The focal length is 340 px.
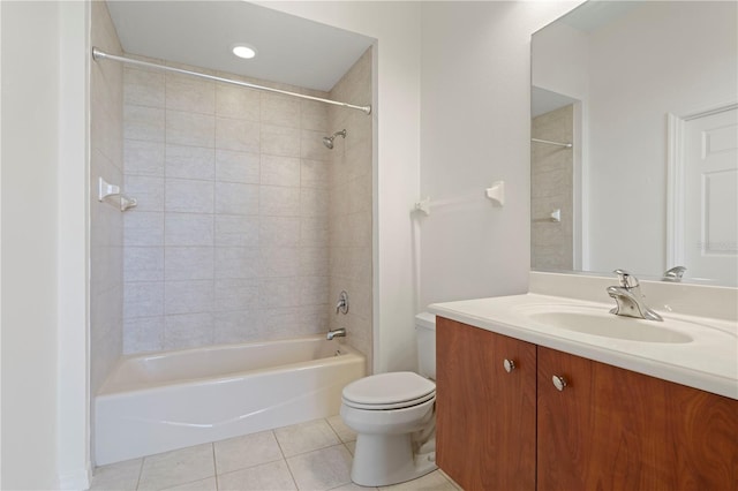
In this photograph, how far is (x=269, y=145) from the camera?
105 inches

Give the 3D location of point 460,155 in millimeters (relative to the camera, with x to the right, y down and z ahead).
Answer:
(502, -496, 1852)

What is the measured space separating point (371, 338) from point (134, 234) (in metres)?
1.75

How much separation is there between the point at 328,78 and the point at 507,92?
1.58 metres

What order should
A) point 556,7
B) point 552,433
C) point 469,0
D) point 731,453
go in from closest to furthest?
1. point 731,453
2. point 552,433
3. point 556,7
4. point 469,0

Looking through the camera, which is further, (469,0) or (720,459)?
(469,0)

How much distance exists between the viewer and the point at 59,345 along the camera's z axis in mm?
1426

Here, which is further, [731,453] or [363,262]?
[363,262]

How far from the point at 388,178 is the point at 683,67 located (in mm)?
1376

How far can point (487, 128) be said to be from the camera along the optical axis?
66.2 inches

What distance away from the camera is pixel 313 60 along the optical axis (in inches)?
93.4

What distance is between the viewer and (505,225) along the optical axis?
158 centimetres

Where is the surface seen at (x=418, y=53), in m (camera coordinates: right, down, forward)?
(0.32, -1.25, 2.20)

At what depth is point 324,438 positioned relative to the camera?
1.85m

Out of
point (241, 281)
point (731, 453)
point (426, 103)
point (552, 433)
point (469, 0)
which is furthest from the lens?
point (241, 281)

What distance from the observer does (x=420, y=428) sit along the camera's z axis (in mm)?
1495

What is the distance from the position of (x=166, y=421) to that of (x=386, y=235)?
5.10 ft

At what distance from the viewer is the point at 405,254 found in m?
2.17

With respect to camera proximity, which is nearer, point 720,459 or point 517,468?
point 720,459

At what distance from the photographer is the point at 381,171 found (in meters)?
2.09

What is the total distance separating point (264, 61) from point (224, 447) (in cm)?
245

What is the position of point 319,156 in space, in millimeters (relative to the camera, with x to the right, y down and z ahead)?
(-415, -757, 2863)

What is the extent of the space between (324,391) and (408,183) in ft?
4.62
